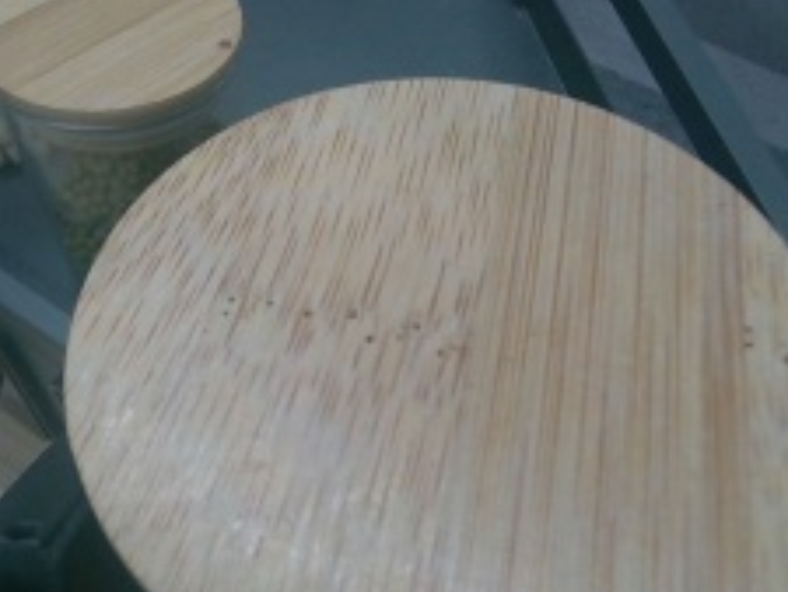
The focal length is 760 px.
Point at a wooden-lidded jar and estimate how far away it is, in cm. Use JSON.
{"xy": [106, 47], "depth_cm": 18.1}
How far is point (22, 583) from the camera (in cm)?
6.8
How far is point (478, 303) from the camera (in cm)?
6.5
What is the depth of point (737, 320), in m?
0.064
